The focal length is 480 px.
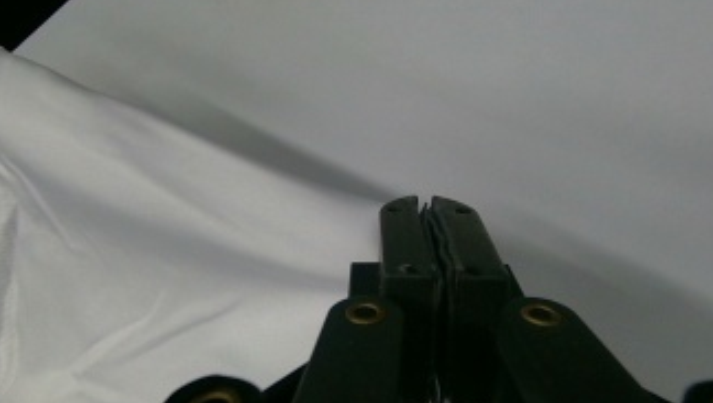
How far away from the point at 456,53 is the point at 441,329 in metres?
0.16

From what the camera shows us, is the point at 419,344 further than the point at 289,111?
No

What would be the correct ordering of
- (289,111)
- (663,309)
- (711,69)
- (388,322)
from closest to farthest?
(388,322)
(663,309)
(711,69)
(289,111)

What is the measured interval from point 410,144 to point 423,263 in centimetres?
11.2

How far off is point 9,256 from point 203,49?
162 mm

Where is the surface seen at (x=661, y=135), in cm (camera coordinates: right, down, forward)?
(9.8, -2.1, 14.9)

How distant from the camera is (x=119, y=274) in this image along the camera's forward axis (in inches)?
6.85

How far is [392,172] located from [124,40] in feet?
0.90

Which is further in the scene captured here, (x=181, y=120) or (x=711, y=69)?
(x=181, y=120)

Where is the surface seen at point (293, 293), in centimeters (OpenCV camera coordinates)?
(-1.9, 2.9, 14.9)

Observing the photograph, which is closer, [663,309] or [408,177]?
[663,309]

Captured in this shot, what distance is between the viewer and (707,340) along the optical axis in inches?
4.55

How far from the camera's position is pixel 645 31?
0.567 feet

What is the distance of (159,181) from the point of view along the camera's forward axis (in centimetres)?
15.3

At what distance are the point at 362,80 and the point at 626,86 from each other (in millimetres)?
110

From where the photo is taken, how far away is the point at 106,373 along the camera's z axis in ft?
0.56

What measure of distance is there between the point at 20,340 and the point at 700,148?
0.26m

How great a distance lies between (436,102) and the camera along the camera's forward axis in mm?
196

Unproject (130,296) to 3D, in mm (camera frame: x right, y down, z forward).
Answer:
(-81, 34, 174)

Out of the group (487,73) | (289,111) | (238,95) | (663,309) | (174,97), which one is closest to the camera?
(663,309)

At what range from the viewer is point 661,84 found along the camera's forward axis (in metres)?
0.16

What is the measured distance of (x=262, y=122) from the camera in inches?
9.25

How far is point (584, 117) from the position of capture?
0.538 ft
